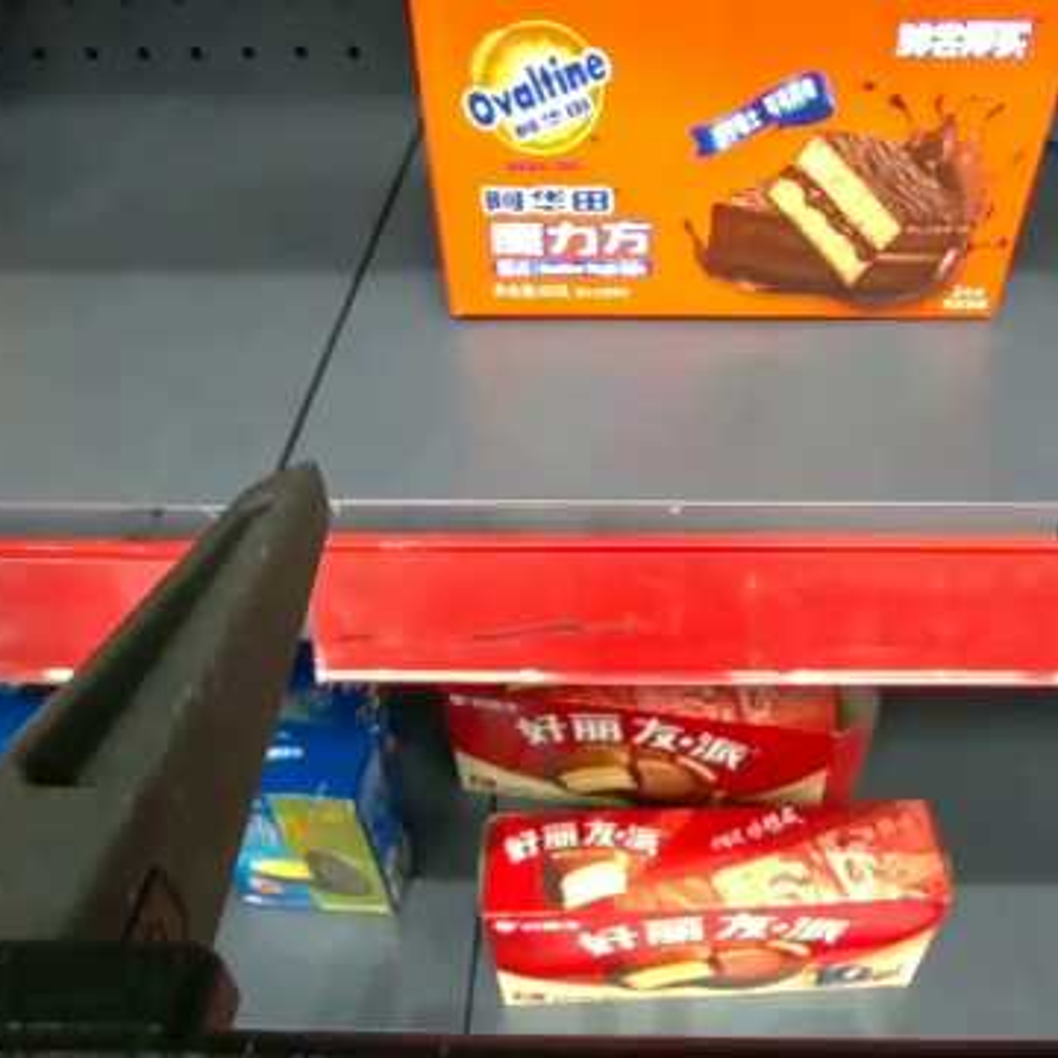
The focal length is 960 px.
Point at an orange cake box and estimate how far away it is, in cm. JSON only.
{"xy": [718, 157], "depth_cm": 27.1}
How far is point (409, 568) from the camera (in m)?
0.242
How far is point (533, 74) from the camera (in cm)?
25.7
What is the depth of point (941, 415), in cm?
26.9
